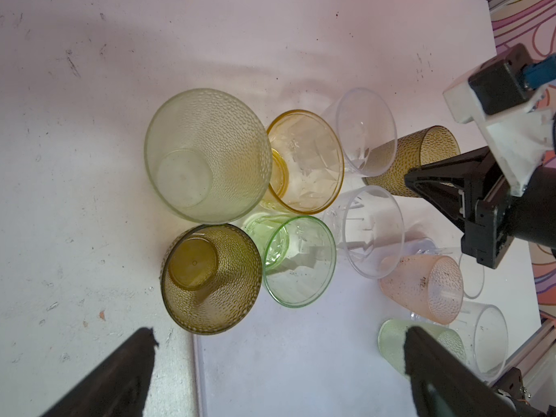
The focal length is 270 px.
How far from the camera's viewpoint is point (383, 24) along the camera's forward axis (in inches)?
16.38

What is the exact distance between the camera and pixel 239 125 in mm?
189

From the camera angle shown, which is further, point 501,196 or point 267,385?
point 267,385

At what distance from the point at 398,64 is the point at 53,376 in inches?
21.33

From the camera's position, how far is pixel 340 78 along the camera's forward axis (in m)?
0.367

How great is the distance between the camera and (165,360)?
9.94 inches

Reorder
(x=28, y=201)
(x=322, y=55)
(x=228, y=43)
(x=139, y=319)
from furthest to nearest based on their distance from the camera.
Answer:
(x=322, y=55) > (x=228, y=43) > (x=139, y=319) > (x=28, y=201)

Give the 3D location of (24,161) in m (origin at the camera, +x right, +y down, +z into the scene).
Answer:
(-0.195, -0.034, 0.207)

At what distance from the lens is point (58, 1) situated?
21.8cm

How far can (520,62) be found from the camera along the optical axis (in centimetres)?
17.8

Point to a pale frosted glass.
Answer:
[208,155]

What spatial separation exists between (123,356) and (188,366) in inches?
8.21

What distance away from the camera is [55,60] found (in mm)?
217

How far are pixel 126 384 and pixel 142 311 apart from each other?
0.597 ft

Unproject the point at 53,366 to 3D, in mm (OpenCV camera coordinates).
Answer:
(-171, 112, 214)

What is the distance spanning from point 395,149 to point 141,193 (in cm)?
25.3

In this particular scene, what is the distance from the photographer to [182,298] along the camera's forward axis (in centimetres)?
23.5

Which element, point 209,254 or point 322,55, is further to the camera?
point 322,55
